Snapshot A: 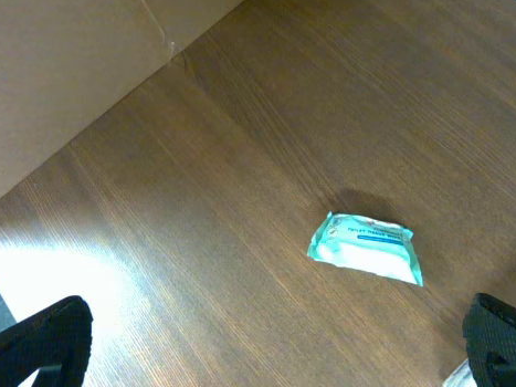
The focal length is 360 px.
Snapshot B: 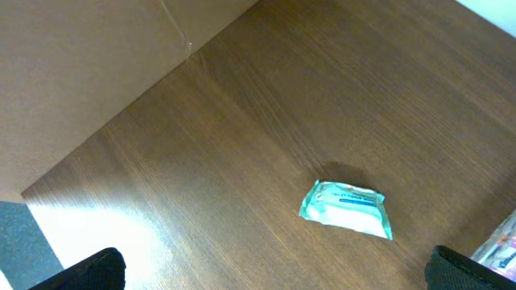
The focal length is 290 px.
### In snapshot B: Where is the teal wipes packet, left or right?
right

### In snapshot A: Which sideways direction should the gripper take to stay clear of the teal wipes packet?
left

